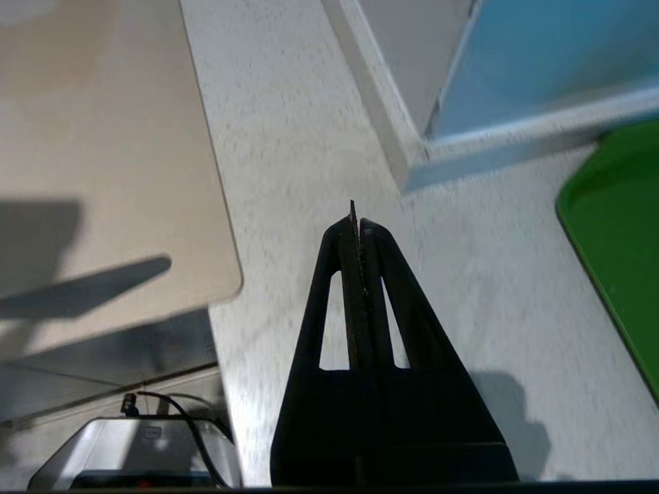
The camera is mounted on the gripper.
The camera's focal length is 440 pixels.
the spot at (x=478, y=243) depth: 333 mm.
the spot at (x=128, y=188) depth: 333 mm.
the spot at (x=469, y=329) depth: 308 mm.
the spot at (x=143, y=167) depth: 339 mm.
the spot at (x=1, y=154) depth: 336 mm.
the spot at (x=447, y=75) depth: 272 mm.
3D dist the spot at (x=469, y=329) to the spot at (x=1, y=154): 380 mm.
range to the spot at (x=646, y=103): 344 mm.
